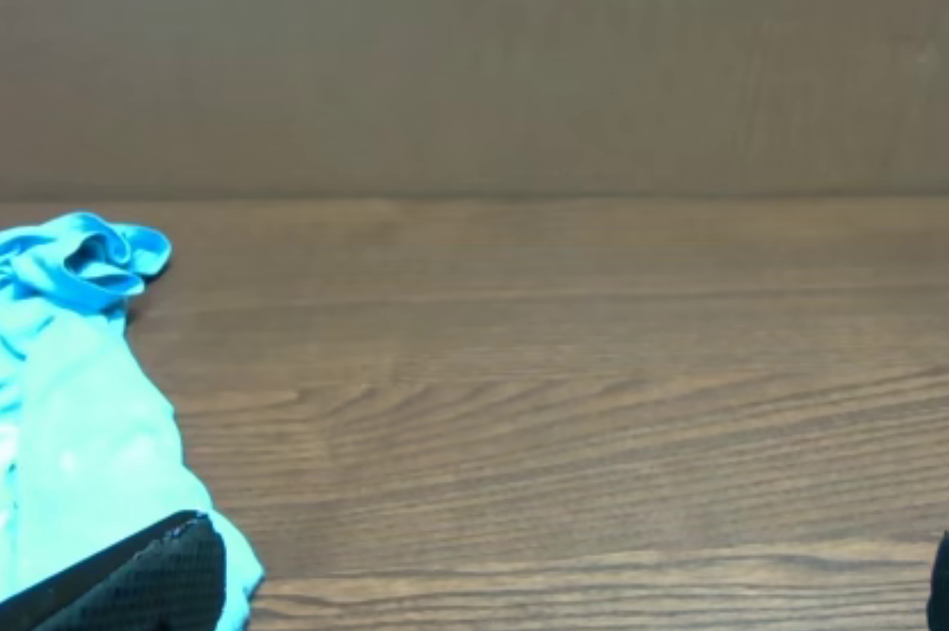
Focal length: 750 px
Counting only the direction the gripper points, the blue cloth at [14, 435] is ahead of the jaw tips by 7.9 in.
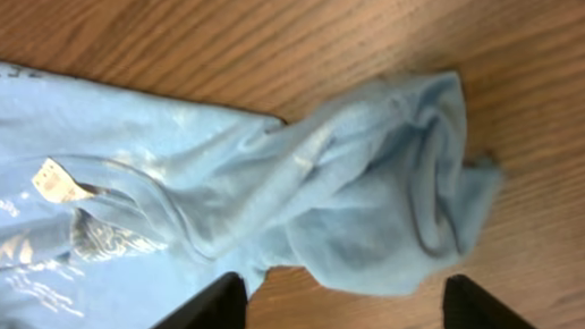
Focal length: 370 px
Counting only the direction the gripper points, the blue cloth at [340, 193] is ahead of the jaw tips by 4.7 in.
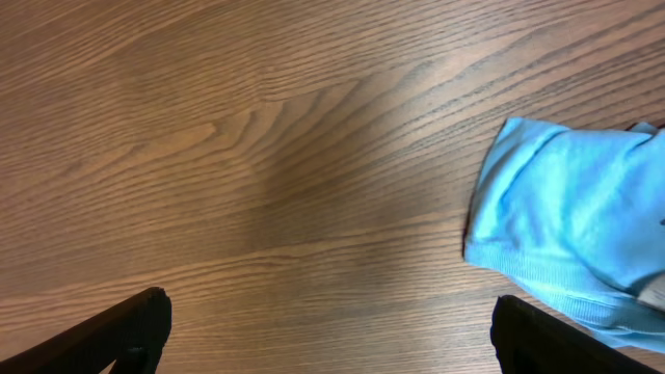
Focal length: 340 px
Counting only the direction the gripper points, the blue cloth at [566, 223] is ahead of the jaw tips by 5.9 in.
